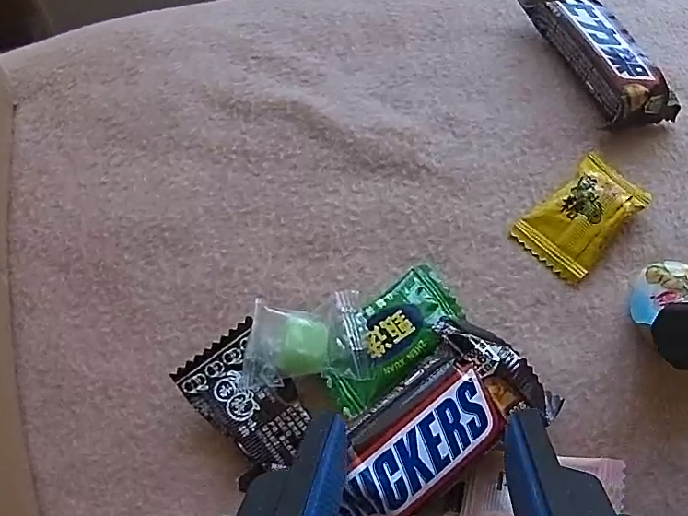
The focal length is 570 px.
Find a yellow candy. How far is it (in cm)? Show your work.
Position in the image: (566, 230)
Opposite edges: (554, 191), (610, 241)
Size in the image = sqrt((610 - 554)**2 + (241 - 191)**2) = 75 px
Physical size ~ 2.5 cm
Distance from the camera = focal length * physical size / size in the image = 570 * 2.5 / 75 = 19.0 cm
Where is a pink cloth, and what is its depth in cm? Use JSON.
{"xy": [290, 147], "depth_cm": 18.8}
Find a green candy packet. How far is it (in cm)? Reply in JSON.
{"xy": [398, 318], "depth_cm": 16.1}
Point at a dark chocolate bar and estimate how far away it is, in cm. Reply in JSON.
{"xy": [587, 35], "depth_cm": 20.5}
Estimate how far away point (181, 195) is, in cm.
17.6
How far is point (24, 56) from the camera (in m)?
0.20
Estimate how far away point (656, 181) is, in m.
0.20
